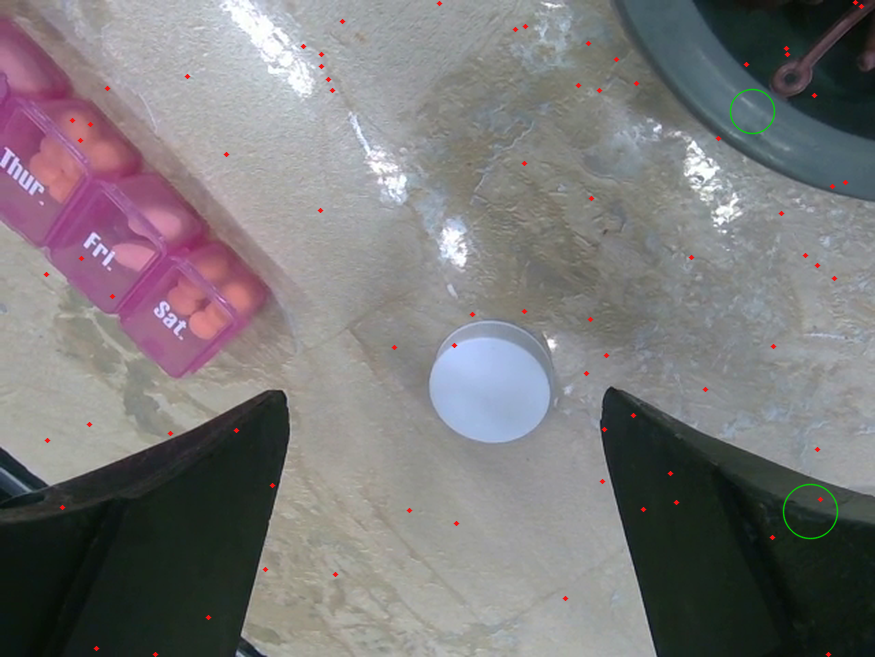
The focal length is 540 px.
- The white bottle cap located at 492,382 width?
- around 3.9cm
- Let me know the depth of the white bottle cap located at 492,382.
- around 16.8cm
